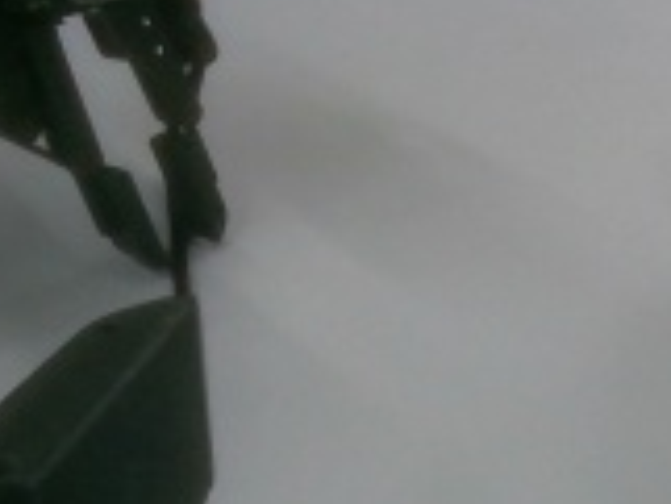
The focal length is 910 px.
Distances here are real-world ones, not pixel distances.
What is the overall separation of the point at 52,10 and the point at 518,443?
18.8 cm

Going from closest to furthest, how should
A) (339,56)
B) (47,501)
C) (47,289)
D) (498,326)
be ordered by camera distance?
(47,501)
(498,326)
(47,289)
(339,56)

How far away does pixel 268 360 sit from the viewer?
288 millimetres

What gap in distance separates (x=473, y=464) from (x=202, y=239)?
0.496ft

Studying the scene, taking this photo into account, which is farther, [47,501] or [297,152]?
[297,152]

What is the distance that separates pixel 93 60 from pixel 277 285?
237mm

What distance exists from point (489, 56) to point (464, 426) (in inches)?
9.59

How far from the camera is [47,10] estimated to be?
0.940ft

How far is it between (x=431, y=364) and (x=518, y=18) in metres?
0.264

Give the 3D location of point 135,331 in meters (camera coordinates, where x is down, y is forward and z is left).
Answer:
(0.008, 0.093, 0.019)

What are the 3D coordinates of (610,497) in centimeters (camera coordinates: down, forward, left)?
(6.3, 22.2, -7.0)

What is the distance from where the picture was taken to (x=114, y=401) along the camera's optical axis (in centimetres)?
8.0

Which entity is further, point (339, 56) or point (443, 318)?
point (339, 56)

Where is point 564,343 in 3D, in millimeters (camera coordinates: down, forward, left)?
(28, 271, -71)

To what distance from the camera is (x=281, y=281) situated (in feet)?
1.049

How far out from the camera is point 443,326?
0.286 metres

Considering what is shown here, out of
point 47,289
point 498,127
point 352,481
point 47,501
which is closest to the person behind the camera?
point 47,501

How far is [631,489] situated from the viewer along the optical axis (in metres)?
0.223

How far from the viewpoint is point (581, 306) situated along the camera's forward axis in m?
0.284

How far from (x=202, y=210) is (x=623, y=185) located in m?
0.158

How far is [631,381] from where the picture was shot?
9.98 inches

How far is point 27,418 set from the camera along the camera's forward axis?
76 millimetres

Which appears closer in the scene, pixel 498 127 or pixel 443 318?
pixel 443 318
